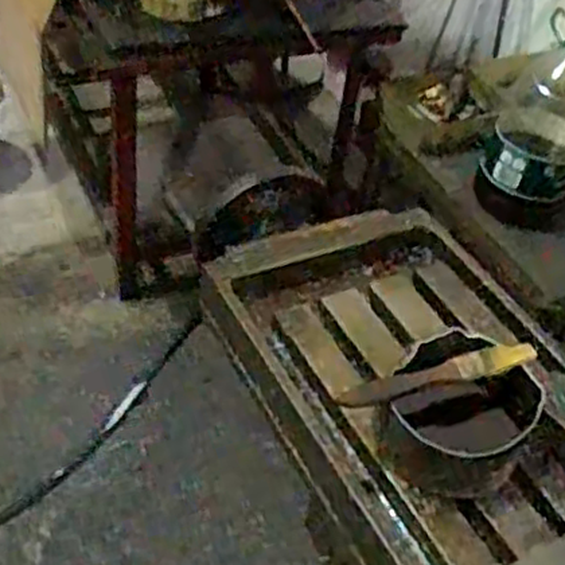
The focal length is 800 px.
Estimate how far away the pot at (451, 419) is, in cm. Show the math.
Edge pixels: (495, 340), (420, 491)
Real span across the line of sight ≈ 12.0 cm
Apparent span = √((495 − 420)² + (491 − 340)²) = 169 px
Depth = focal length × real span / apparent span = 800 × 12.0 / 169 = 56.8 cm
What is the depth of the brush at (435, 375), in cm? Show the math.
Edge pixels: (335, 403), (536, 350)
Real span across the line of sight ≈ 14.3 cm
Apparent span = √((536 − 335)² + (403 − 350)²) = 208 px
Depth = focal length × real span / apparent span = 800 × 14.3 / 208 = 55.0 cm
